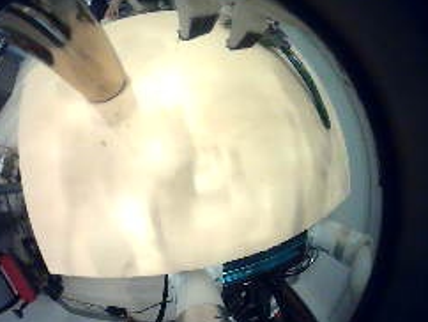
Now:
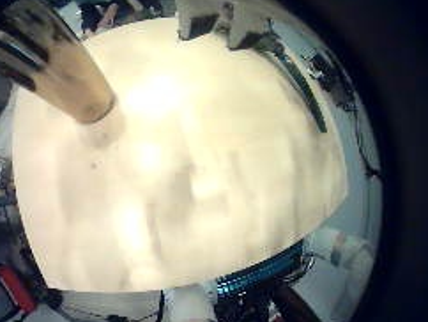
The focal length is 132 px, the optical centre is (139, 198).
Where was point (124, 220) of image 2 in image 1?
[132, 201]
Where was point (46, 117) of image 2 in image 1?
[56, 100]
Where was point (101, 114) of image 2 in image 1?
[114, 93]
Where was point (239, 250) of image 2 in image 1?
[246, 238]
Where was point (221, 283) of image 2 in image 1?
[225, 272]
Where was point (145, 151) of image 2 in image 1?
[156, 132]
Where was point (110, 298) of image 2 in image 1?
[110, 288]
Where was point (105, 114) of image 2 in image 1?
[117, 94]
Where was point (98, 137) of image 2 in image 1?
[109, 115]
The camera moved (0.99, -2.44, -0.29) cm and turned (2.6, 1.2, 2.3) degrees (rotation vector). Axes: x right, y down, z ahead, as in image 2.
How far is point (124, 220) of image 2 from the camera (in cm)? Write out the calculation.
Match in image 1: (132, 201)
Lens distortion: small
With the camera's turn undone = (132, 201) rotated by (-2.6, -1.2, -2.3) degrees = (129, 207)
Disparity in y = 207 - 220 = -13 px
Pixels from centre = 207 - 198 = 9 px
Depth = (focal length * move down - pixels from centre * move ahead) / disparity = (132 * (-2.44) - 9 * (-0.29)) / (-13) = (-322.08 - (-2.61)) / (-13) = -319.47 / (-13) = 24.6 cm
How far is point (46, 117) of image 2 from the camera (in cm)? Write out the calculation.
Match in image 1: (56, 100)
Lens distortion: too large to triangulate
Depth ~ 27.1 cm
